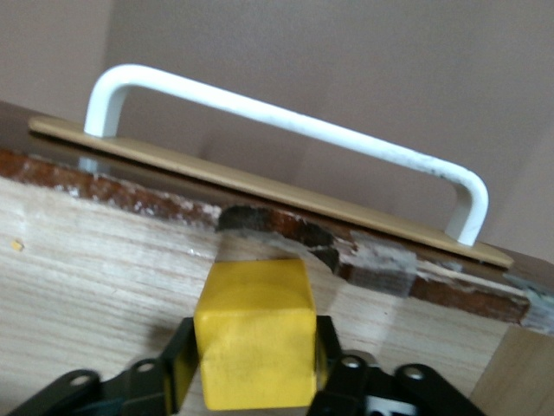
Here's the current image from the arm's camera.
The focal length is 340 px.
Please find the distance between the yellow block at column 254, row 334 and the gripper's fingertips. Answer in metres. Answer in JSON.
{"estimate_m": 0.031}
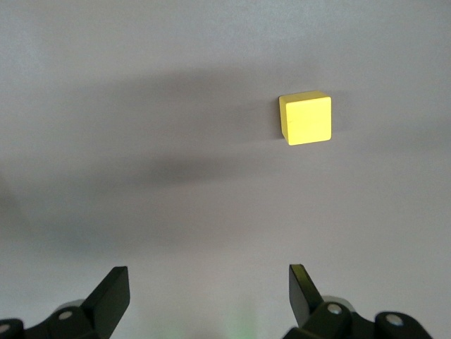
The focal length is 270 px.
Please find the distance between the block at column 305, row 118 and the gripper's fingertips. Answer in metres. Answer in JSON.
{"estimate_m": 0.210}
